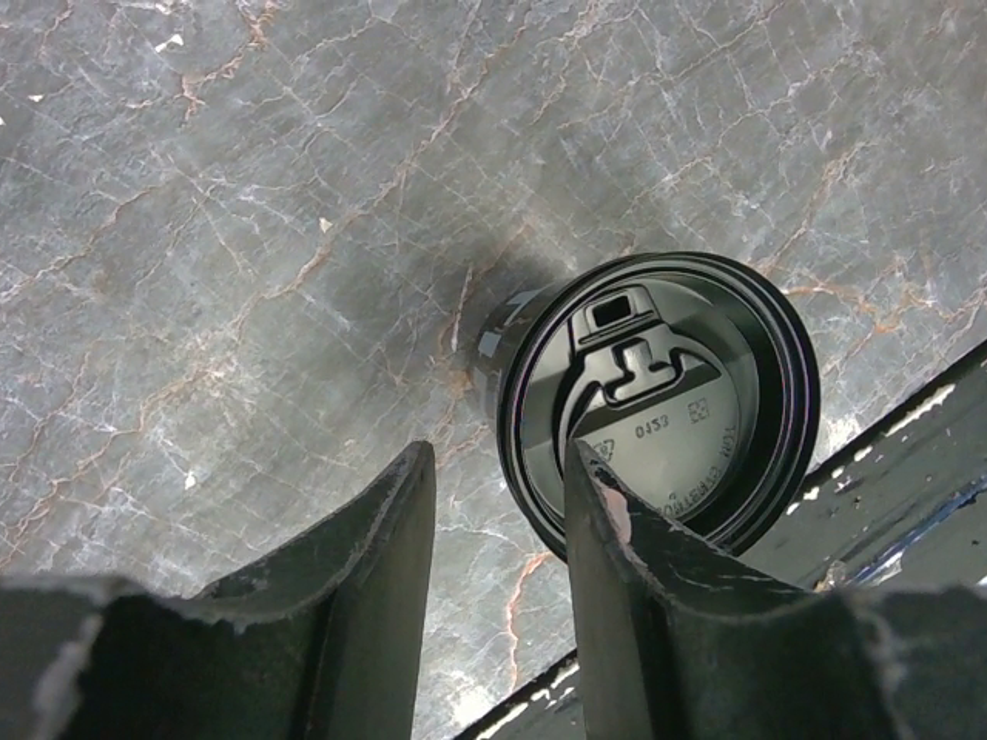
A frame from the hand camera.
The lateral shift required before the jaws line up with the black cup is 41 mm right.
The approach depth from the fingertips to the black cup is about 40 mm.
